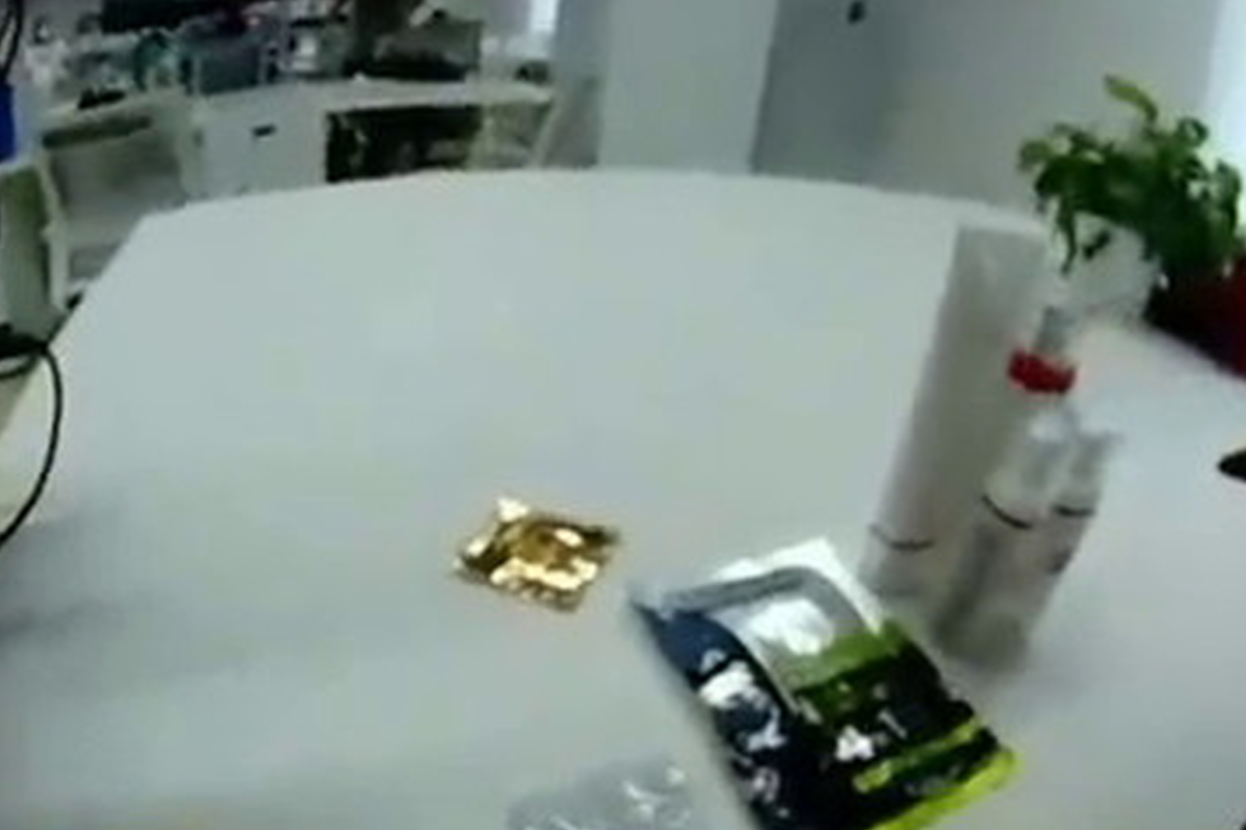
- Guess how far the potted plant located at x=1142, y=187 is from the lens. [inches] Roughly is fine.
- It's about 31 in away.
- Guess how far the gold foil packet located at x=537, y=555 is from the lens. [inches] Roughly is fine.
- It's about 14 in away.
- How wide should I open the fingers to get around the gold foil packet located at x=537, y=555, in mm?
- Somewhere near 66 mm.
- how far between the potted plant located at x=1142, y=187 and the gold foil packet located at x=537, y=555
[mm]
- About 970 mm.
